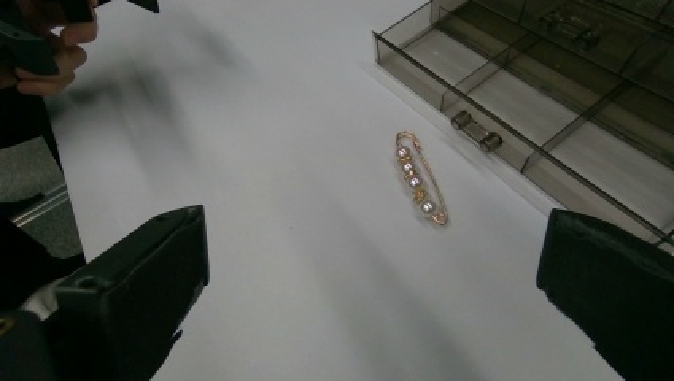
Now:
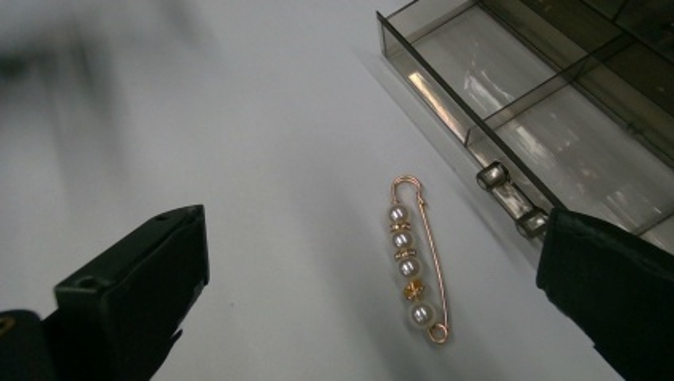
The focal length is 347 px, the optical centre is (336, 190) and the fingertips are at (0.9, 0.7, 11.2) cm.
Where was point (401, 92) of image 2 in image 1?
[393, 85]
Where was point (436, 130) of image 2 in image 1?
[420, 105]
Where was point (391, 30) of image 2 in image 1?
[384, 41]
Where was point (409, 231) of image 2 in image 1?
[412, 161]
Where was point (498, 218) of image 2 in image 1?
[469, 150]
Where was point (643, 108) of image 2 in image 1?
[550, 77]
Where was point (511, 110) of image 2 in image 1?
[467, 84]
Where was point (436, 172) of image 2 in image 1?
[424, 129]
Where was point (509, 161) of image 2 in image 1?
[472, 107]
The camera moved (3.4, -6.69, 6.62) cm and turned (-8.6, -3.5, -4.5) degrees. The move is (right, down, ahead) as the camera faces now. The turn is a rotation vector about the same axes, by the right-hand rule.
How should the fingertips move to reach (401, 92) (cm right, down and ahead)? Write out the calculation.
Same point in image 1: (393, 85)
Lens distortion: small
Corrected for the turn = (393, 85) rotated by (8.6, 3.5, 4.5) degrees = (430, 29)
Shift in y = 29 - 92 = -63 px
Pixels from centre = 29 - 190 = -161 px
Depth = (focal length · move down - pixels from centre · move ahead) / shift = (347 · (-6.69) - (-161) · 6.62) / (-63) = (-2321.43 - (-1065.82)) / (-63) = -1255.61 / (-63) = 19.9 cm
Right of the camera = (x - centre x) · depth / focal length = (401 - 336) · 19.9 / 347 = 3.7 cm
Down from the camera = (y - centre y) · depth / focal length = (92 - 190) · 19.9 / 347 = -5.6 cm
Offset = (right, down, depth) - fingertips = (3.7, -5.6, 19.9) - (0.9, 0.7, 11.2) = (2.8, -6.3, 8.7) cm
Is that point where the fingertips would close? no
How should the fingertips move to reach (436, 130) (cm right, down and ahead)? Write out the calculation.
Same point in image 1: (420, 105)
Lens distortion: small
Corrected for the turn = (420, 105) rotated by (8.6, 3.5, 4.5) degrees = (457, 54)
Shift in y = 54 - 130 = -76 px
Pixels from centre = 54 - 190 = -136 px
Depth = (focal length · move down - pixels from centre · move ahead) / shift = (347 · (-6.69) - (-136) · 6.62) / (-76) = (-2321.43 - (-900.32)) / (-76) = -1421.11 / (-76) = 18.7 cm
Right of the camera = (x - centre x) · depth / focal length = (436 - 336) · 18.7 / 347 = 5.4 cm
Down from the camera = (y - centre y) · depth / focal length = (130 - 190) · 18.7 / 347 = -3.2 cm
Offset = (right, down, depth) - fingertips = (5.4, -3.2, 18.7) - (0.9, 0.7, 11.2) = (4.5, -3.9, 7.5) cm
Is that point where the fingertips would close? no
